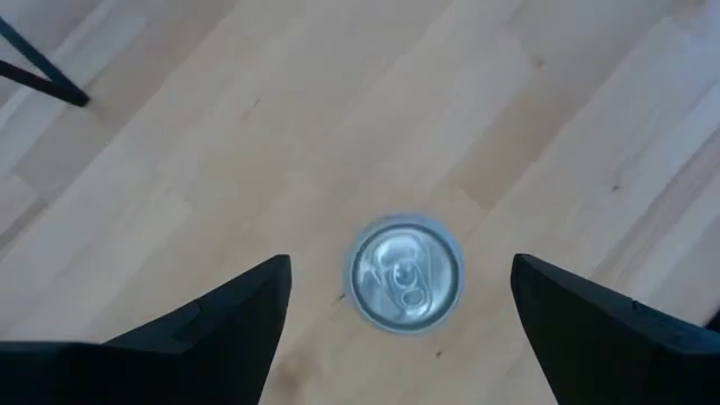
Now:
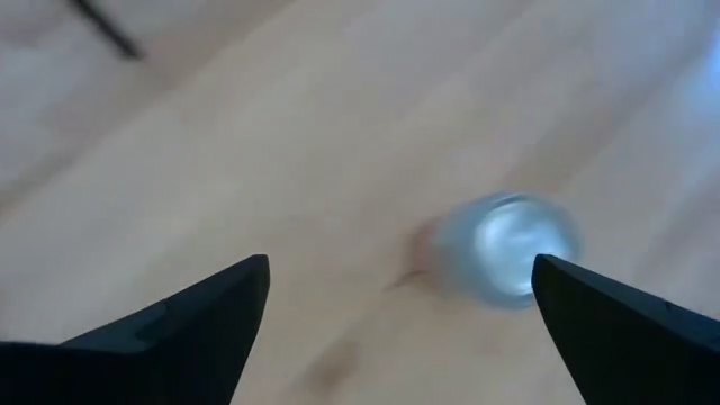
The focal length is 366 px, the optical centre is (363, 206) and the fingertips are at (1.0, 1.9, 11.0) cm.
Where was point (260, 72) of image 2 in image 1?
[198, 98]
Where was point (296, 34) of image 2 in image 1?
[227, 54]
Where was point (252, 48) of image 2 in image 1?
[188, 76]
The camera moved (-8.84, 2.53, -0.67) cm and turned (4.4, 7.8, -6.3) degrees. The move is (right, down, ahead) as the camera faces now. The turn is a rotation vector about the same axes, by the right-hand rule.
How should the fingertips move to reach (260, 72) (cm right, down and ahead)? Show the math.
Same point in image 1: (198, 98)
Lens distortion: small
Without the rotation = (198, 98) rotated by (-4.4, -7.8, 6.3) degrees = (151, 100)
Disparity in x = 151 − 260 = -109 px
Pixels from centre = 151 − 363 = -212 px
Depth = (focal length × move right − pixels from centre × move ahead) ÷ disparity = (366 × (-8.84) − (-212) × (-0.67)) ÷ (-109) = (-3235.44 − 142.04) ÷ (-109) = -3377.48 ÷ (-109) = 31.0 cm
Right of the camera = (x − centre x) × depth ÷ focal length = (260 − 363) × 31.0 ÷ 366 = -8.7 cm
Down from the camera = (y − centre y) × depth ÷ focal length = (72 − 206) × 31.0 ÷ 366 = -11.3 cm
From the fingertips = (right, down, depth) − fingertips = (-8.7, -11.3, 31.0) − (1.0, 1.9, 11.0) = (-9.7, -13.2, 20.0) cm
Between the fingers? no
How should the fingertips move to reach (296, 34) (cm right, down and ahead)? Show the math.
Same point in image 1: (227, 54)
Lens distortion: small
Without the rotation = (227, 54) rotated by (-4.4, -7.8, 6.3) degrees = (189, 61)
Disparity in x = 189 − 296 = -107 px
Pixels from centre = 189 − 363 = -174 px
Depth = (focal length × move right − pixels from centre × move ahead) ÷ disparity = (366 × (-8.84) − (-174) × (-0.67)) ÷ (-107) = (-3235.44 − 116.58) ÷ (-107) = -3352.02 ÷ (-107) = 31.3 cm
Right of the camera ≈ -5.8 cm
Down from the camera ≈ -14.9 cm
From the fingertips = (right, down, depth) − fingertips = (-5.8, -14.9, 31.3) − (1.0, 1.9, 11.0) = (-6.8, -16.8, 20.3) cm
Between the fingers? no
